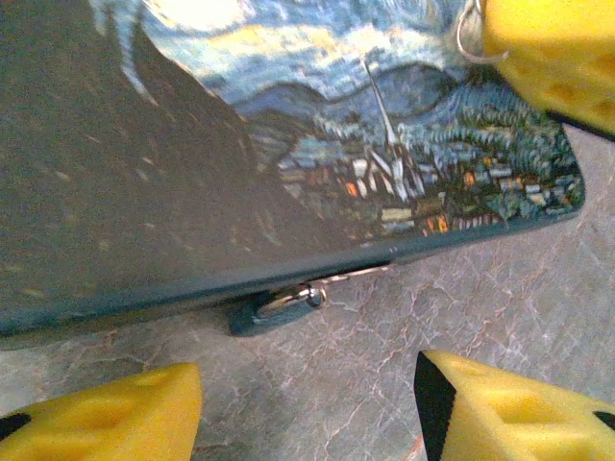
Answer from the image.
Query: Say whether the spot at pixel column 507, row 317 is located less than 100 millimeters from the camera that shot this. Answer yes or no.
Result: no
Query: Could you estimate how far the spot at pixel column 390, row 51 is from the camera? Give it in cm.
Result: 9.4 centimeters or so.
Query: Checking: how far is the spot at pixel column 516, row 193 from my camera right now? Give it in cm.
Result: Looks like 9.9 centimeters.
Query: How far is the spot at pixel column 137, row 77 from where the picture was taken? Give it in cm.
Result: It's about 6.4 centimeters away.
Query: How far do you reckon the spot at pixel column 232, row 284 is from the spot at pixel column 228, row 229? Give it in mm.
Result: That's roughly 9 millimeters.
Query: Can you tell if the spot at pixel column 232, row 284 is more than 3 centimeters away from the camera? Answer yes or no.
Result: yes
